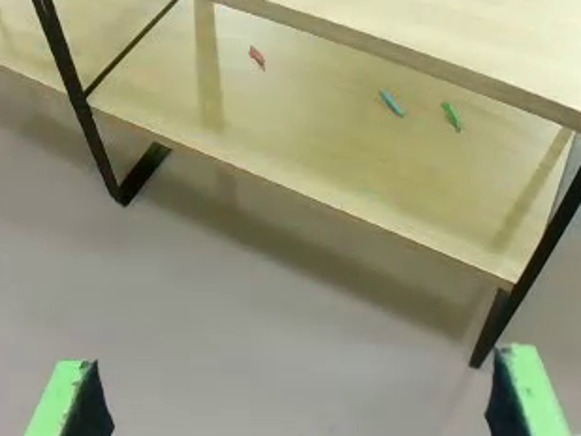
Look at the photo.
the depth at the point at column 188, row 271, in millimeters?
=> Around 664 mm
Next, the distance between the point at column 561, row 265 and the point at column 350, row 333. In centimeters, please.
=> Around 22.9 cm
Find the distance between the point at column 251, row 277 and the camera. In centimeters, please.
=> Around 66.1 cm
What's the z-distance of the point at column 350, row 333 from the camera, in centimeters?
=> Around 62.6 cm
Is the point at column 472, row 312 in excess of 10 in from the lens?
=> Yes
